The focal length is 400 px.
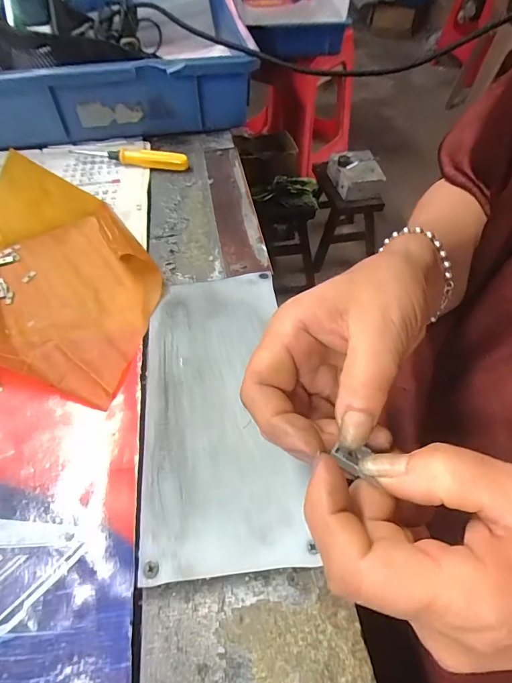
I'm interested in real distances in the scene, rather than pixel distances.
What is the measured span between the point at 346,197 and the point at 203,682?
1.148m

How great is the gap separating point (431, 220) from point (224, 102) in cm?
31.7

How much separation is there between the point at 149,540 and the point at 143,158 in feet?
1.212

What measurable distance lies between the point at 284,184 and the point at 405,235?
809 millimetres

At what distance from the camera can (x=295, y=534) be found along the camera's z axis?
0.199 m

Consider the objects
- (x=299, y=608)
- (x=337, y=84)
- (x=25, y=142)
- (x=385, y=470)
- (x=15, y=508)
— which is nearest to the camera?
(x=385, y=470)

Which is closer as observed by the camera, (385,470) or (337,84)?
(385,470)

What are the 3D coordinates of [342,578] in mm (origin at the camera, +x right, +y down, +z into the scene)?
(27, 73, 123)

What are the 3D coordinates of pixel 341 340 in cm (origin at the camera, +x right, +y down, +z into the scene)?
(4.0, 0.0, 18.9)

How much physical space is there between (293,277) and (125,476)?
110.4 cm

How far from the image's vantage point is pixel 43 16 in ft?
1.587

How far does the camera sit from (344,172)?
1.112 meters

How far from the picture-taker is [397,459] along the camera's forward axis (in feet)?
0.521

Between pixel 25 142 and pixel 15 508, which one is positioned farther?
pixel 25 142

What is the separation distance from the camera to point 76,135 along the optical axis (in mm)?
450

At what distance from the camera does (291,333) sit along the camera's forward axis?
0.604 feet

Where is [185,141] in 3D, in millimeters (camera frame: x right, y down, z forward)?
(-80, -226, 453)

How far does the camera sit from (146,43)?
24.65 inches

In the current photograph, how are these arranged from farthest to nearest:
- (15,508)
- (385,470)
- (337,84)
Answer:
(337,84), (15,508), (385,470)

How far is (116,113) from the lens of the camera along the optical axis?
44.1 centimetres

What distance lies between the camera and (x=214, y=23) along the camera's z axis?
0.591 m

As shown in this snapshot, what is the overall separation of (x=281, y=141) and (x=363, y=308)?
1.163 meters

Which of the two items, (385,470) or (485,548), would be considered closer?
(485,548)
